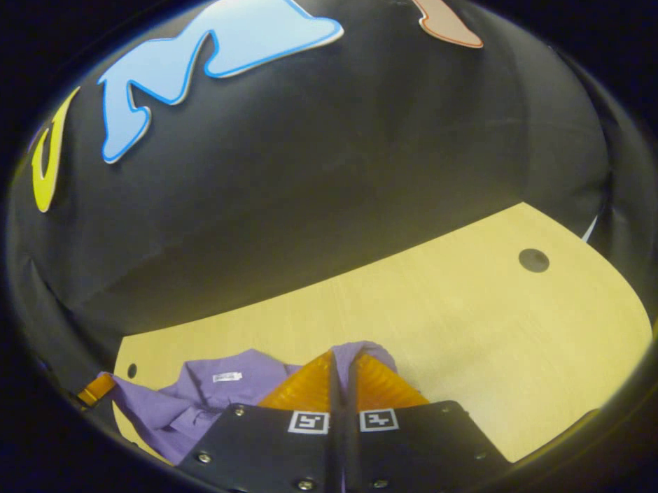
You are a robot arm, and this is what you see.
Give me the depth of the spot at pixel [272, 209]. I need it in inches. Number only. 10.2
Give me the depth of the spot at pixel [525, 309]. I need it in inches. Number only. 7.1
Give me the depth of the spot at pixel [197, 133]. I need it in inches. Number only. 7.2
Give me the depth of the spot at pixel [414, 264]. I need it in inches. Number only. 12.3
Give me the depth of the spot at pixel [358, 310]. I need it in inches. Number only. 11.3
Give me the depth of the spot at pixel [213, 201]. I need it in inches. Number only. 9.3
